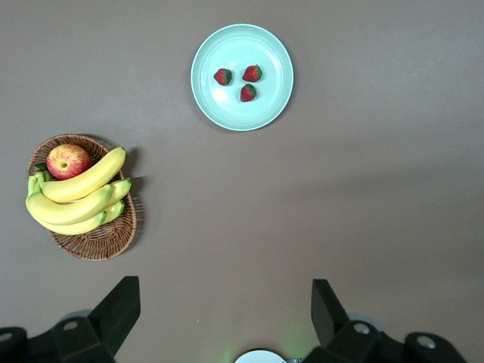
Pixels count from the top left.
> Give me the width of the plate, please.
20.1 cm
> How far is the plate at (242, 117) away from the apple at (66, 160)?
35.0 cm
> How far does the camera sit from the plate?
59.4 cm
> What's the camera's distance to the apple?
55.7 cm
